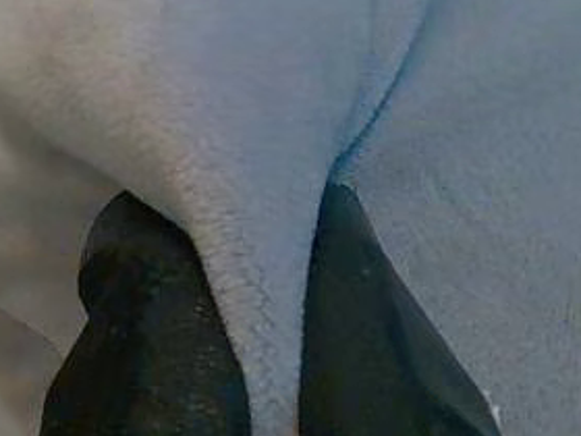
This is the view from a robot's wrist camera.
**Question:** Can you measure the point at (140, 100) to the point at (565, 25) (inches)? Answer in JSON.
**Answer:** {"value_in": 3.1}

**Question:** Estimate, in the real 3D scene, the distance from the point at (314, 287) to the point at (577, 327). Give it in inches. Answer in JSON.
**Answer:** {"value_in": 1.8}

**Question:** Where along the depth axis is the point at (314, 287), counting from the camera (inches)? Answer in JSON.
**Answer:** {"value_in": 2.8}

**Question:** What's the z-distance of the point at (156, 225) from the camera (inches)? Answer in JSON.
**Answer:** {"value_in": 2.9}

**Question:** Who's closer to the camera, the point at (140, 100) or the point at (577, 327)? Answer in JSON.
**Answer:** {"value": "point at (140, 100)"}

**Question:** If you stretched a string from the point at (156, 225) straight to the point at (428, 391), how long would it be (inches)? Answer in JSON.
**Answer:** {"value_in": 1.0}

